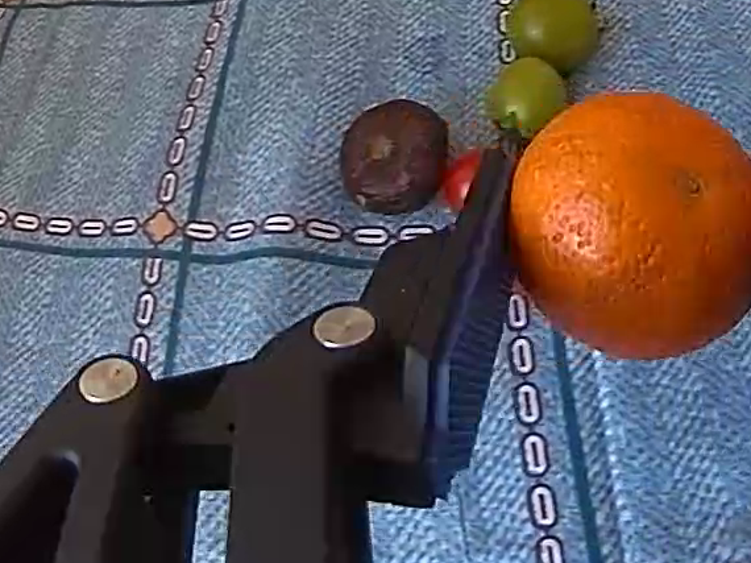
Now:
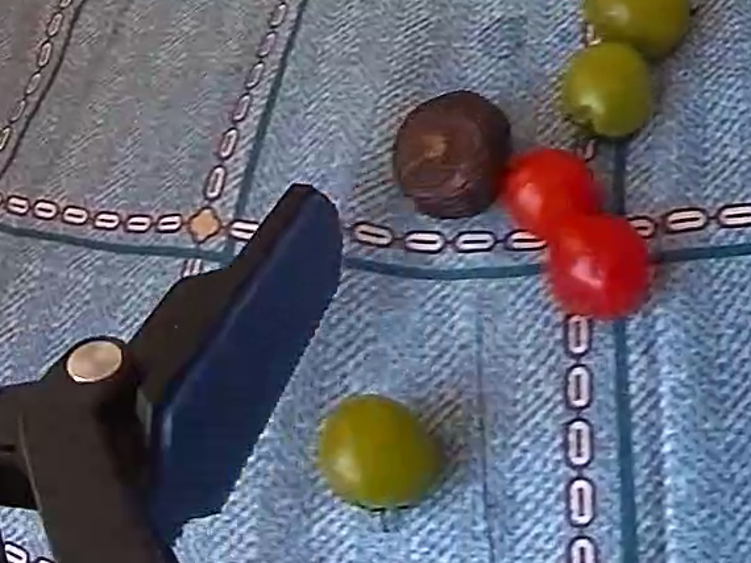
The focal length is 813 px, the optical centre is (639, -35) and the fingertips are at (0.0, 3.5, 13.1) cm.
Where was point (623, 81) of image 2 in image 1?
[542, 91]
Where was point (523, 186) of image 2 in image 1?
[461, 183]
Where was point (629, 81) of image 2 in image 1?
[547, 91]
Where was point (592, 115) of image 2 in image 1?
[517, 121]
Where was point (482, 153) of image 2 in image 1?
[427, 155]
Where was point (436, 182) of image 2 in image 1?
[383, 181]
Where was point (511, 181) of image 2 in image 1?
[451, 179]
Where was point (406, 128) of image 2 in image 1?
[350, 134]
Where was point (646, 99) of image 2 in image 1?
[561, 108]
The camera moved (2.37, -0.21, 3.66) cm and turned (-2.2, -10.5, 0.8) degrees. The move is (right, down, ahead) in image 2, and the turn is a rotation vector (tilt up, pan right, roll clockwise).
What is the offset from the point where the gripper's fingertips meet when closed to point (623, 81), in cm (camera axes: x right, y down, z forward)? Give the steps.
In image 1: (542, 91)
Lens distortion: small
With the camera's turn undone = (542, 91) rotated by (2.2, 10.5, -0.8) degrees = (693, 59)
Shift in x = 693 - 623 = 70 px
Pixels from centre = 693 - 639 = 54 px
Depth = (focal length · move right - pixels from centre · move ahead) / shift = (813 · 2.37 - 54 · 3.66) / 70 = (1926.81 - 197.64) / 70 = 1729.17 / 70 = 24.7 cm
Right of the camera = (x - centre x) · depth / focal length = (623 - 639) · 24.7 / 813 = -0.5 cm
Down from the camera = (y - centre y) · depth / focal length = (81 - (-35)) · 24.7 / 813 = 3.5 cm
From the fingertips = (right, down, depth) - fingertips = (-0.5, 3.5, 24.7) - (0.0, 3.5, 13.1) = (-0.5, 0.0, 11.6) cm
Is that point where the fingertips would close? no
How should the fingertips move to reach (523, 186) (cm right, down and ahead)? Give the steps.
In image 1: (461, 183)
Lens distortion: small
With the camera's turn undone = (461, 183) rotated by (2.2, 10.5, -0.8) degrees = (616, 147)
Shift in x = 616 - 523 = 93 px
Pixels from centre = 616 - 639 = -23 px
Depth = (focal length · move right - pixels from centre · move ahead) / shift = (813 · 2.37 - (-23) · 3.66) / 93 = (1926.81 - (-84.18)) / 93 = 2010.99 / 93 = 21.6 cm
Right of the camera ≈ -3.2 cm
Down from the camera ≈ 6.1 cm
From the fingertips = (right, down, depth) - fingertips = (-3.2, 6.1, 21.6) - (0.0, 3.5, 13.1) = (-3.2, 2.6, 8.5) cm
Is that point where the fingertips would close? no
